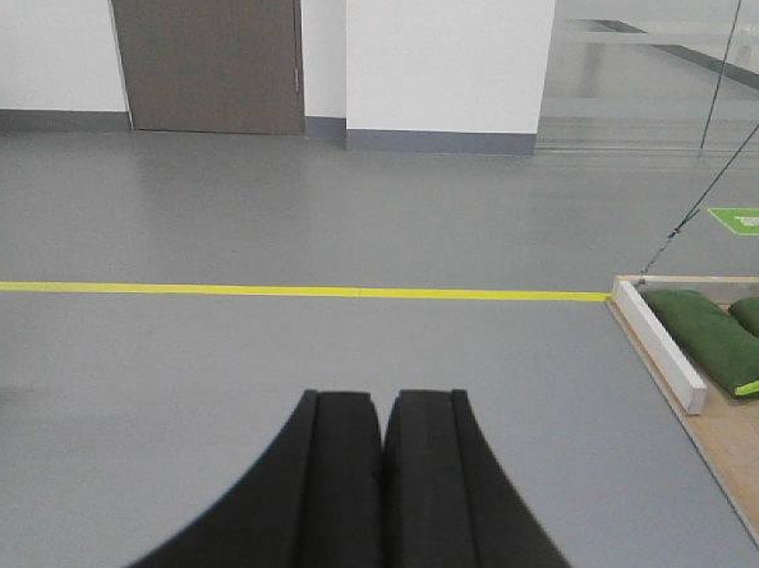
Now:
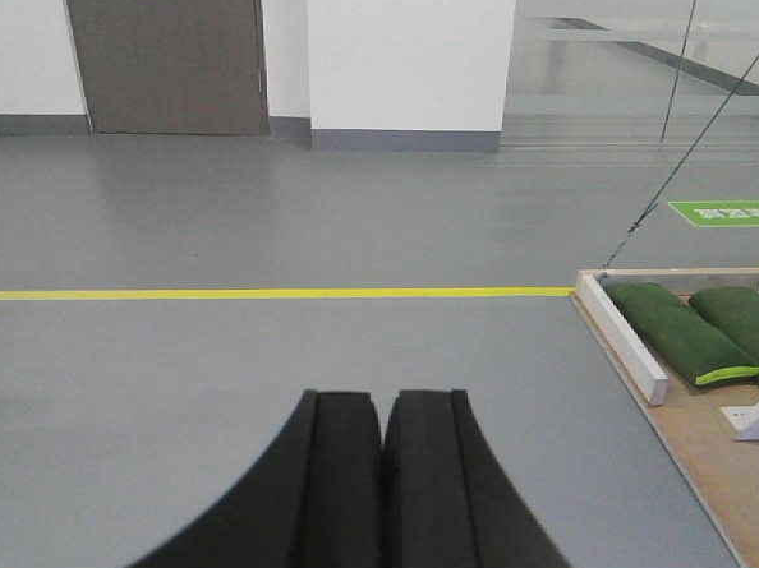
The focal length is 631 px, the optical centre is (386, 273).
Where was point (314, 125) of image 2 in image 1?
[349, 125]
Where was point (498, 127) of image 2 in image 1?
[534, 129]
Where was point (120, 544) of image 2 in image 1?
[155, 532]
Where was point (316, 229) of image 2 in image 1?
[349, 228]
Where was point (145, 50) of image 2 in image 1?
[185, 50]
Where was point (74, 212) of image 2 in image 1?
[115, 207]
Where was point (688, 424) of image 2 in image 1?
[726, 435]
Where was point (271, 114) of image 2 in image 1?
[307, 114]
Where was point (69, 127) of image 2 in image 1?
[111, 123]
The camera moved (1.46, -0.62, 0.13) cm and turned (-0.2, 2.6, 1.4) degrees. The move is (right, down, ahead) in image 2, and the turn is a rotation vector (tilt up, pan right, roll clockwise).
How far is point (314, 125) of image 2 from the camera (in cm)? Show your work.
In image 1: (349, 125)
Lens distortion: small
Corrected for the turn = (349, 125) rotated by (0.2, -2.6, -1.4) degrees = (316, 123)
Disparity in x = 316 - 314 = 2 px, too small to triangulate
Depth ≈ 307.7 cm
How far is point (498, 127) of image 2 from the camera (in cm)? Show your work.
In image 1: (534, 129)
Lens distortion: small
Corrected for the turn = (534, 129) rotated by (0.2, -2.6, -1.4) degrees = (501, 125)
Disparity in x = 501 - 498 = 3 px, too small to triangulate
Depth ≈ 312.3 cm
